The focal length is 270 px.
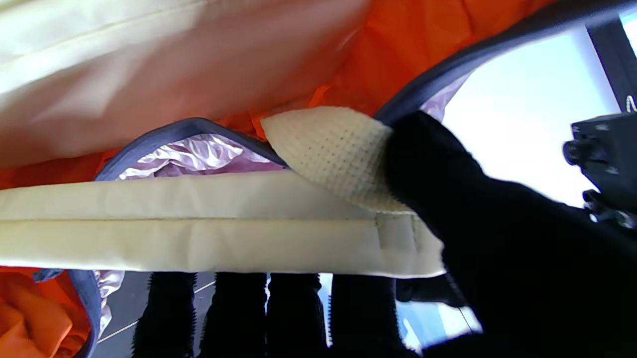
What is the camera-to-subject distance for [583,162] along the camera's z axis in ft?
0.618

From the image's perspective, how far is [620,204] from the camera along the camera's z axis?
0.583 feet

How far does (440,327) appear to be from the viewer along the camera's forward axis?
827 mm

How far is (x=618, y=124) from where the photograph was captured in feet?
0.526

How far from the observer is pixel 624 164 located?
0.163 m

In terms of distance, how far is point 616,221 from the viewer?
0.183 meters

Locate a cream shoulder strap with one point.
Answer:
[199, 244]
